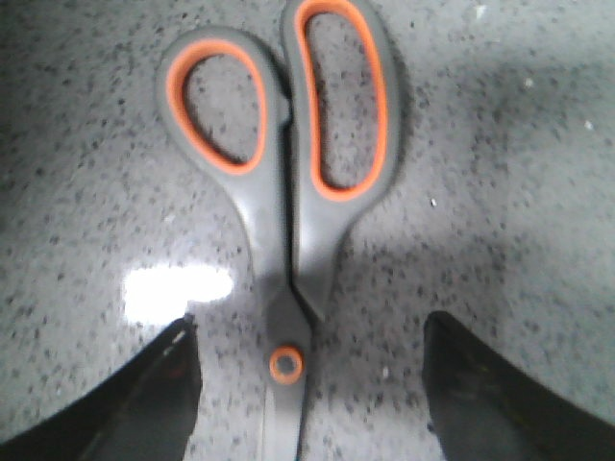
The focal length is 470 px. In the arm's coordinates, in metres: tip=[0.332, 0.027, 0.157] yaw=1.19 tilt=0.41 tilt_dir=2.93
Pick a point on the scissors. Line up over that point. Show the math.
Scissors: at (295, 244)
Where the gripper would land: (321, 321)
Gap right in the image ~ -0.008 m
Gap up in the image ~ 0.026 m
Image right, in the arm's axes = (cos(yaw), sin(yaw)) = (cos(1.19), sin(1.19)) = (0.372, 0.928)
Image up, in the arm's axes = (-sin(yaw), cos(yaw)) = (-0.928, 0.372)
Move = gap right * image right + gap up * image up = -0.008 * (0.372, 0.928) + 0.026 * (-0.928, 0.372) = (-0.027, 0.002) m
Goal = tip + move = (0.332, 0.027) + (-0.027, 0.002) = (0.305, 0.029) m
Distance to move = sqrt((-0.027)**2 + 0.002**2) = 0.027 m
Already lined up (within 0.02 m)? 0.027 >= 0.02, so no
